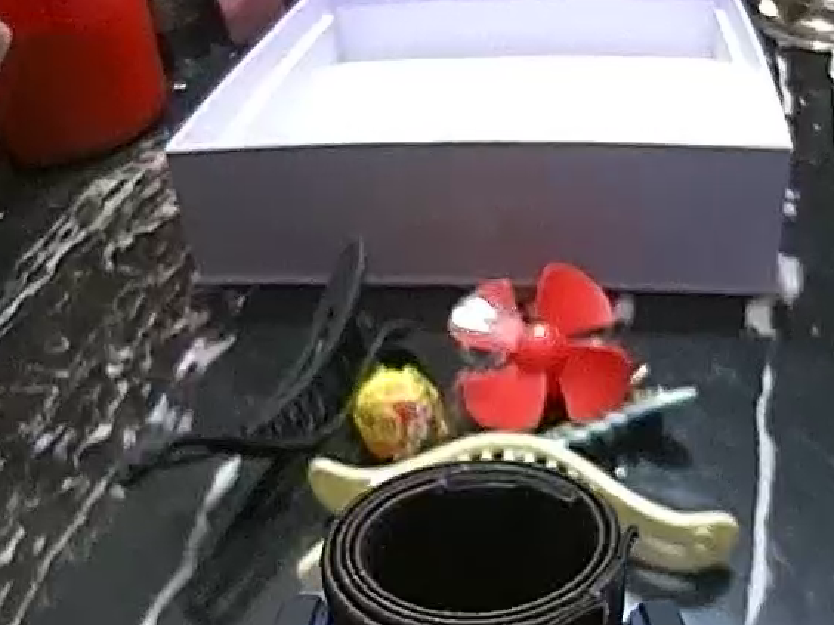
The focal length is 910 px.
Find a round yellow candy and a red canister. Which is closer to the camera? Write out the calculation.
Round yellow candy: at (398, 408), depth ~ 25.0 cm
Red canister: at (58, 24), depth ~ 39.7 cm
Compare the depths: 25.0 < 39.7
Closer to the camera: round yellow candy
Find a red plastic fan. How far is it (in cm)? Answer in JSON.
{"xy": [546, 356], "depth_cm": 25.7}
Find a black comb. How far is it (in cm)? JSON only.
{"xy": [309, 378], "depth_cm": 26.3}
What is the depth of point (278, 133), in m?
0.417
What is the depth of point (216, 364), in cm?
30.8
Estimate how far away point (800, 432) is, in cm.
26.3
